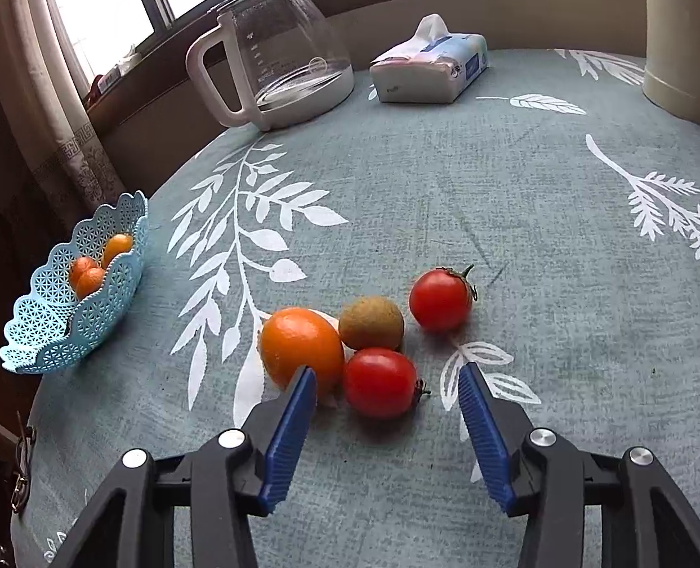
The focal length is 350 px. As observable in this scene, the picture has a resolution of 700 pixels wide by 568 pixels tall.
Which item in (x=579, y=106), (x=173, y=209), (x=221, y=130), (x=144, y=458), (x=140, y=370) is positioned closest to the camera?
(x=144, y=458)

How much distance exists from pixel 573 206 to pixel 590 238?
28 millimetres

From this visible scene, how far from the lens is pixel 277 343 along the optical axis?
0.462ft

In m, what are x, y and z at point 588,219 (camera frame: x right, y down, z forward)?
(0.134, -0.037, 0.159)

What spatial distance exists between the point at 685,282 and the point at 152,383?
1.030ft

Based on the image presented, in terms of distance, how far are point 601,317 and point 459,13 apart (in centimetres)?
53.3

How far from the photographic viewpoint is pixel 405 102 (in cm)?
33.2

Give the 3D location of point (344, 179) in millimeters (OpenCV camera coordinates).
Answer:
(-5, -80, 260)

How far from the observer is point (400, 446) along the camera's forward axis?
126mm

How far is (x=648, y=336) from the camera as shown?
109 millimetres

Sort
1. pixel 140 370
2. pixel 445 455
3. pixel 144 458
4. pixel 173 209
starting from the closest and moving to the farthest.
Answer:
pixel 144 458
pixel 445 455
pixel 140 370
pixel 173 209

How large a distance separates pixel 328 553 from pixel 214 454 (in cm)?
7.4

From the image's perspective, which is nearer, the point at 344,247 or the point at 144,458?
the point at 144,458

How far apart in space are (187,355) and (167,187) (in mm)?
294

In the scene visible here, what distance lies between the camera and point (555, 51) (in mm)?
327

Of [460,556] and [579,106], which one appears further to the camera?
[579,106]

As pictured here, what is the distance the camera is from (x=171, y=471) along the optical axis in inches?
2.79

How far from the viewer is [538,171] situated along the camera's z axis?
196 mm

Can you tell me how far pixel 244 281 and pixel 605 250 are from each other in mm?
218

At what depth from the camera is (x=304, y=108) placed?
0.39m

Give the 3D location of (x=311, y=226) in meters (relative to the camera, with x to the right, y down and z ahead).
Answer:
(-0.027, -0.039, 0.237)

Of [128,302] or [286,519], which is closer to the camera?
[286,519]

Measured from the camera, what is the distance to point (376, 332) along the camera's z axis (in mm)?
142
